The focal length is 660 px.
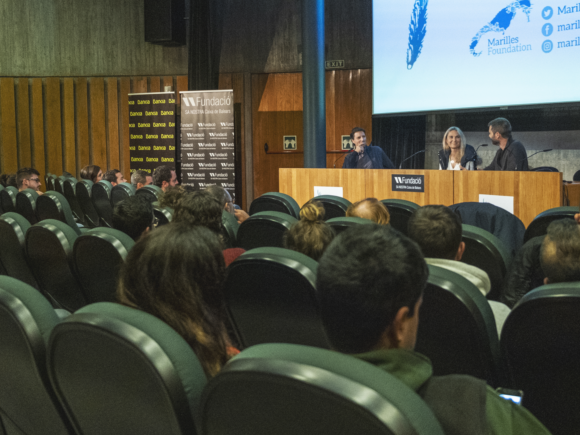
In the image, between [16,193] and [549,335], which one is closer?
[549,335]

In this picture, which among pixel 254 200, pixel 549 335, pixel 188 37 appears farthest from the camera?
pixel 188 37

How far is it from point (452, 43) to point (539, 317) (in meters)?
6.63

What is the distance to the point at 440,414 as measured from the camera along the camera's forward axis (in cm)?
89

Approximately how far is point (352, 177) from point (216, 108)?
4.17m

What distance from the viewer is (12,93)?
11.3 metres

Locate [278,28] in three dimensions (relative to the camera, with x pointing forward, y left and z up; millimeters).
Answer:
(10905, 191, 3179)

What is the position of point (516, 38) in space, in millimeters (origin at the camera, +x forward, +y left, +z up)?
(6856, -2413, 1900)

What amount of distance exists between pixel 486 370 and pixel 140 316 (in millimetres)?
899

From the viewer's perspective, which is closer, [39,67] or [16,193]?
[16,193]

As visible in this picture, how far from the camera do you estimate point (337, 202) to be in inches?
176

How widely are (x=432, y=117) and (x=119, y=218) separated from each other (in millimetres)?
7162

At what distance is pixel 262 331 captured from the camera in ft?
6.82

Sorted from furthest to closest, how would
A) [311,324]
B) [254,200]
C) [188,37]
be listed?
[188,37]
[254,200]
[311,324]

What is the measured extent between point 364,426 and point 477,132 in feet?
27.7

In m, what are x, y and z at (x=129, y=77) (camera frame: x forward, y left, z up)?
(11.66, 2.87, 2.52)

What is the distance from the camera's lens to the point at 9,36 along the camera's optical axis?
1123 cm

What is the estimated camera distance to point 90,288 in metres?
2.98

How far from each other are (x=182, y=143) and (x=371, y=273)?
9.42 m

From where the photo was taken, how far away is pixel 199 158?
10.1 m

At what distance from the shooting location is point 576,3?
20.7 ft

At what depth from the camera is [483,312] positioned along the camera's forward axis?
1531 mm

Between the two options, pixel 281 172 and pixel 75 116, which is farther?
pixel 75 116
